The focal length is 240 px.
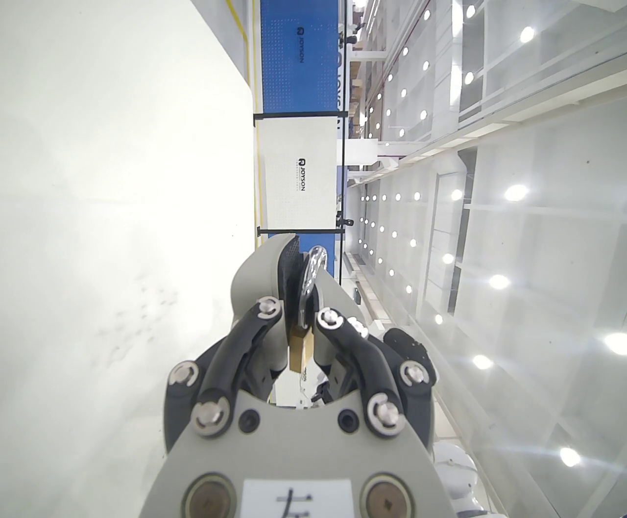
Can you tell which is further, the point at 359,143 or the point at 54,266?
the point at 359,143

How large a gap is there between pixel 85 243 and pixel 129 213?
5.1 cm

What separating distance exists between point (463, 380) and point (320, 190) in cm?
749.7

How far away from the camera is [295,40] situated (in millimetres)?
2661

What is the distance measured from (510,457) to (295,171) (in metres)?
8.50

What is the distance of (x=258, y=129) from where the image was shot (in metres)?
3.09

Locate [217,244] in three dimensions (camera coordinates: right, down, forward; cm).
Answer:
(-15.7, -2.8, 41.9)

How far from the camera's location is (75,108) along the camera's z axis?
148mm

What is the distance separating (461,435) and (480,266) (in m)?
5.23

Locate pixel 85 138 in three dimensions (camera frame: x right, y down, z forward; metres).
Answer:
(-0.160, -0.088, 0.159)

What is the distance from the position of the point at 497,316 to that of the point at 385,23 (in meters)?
10.38

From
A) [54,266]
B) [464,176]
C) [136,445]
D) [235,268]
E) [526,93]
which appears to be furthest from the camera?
[464,176]

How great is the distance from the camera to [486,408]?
6.13 m

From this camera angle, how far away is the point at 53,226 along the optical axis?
0.14 metres

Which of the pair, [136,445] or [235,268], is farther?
[235,268]

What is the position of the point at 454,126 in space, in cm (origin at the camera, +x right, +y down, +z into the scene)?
(439.3, -389.1, 661.3)

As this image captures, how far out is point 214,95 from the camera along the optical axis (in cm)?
36.0

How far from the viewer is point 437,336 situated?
7.77 m

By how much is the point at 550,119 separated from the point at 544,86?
2.825ft

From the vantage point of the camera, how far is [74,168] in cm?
15.3

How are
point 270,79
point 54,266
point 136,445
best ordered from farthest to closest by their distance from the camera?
point 270,79
point 136,445
point 54,266

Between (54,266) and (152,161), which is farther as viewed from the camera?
(152,161)

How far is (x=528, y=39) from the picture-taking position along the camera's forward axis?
409.2 centimetres
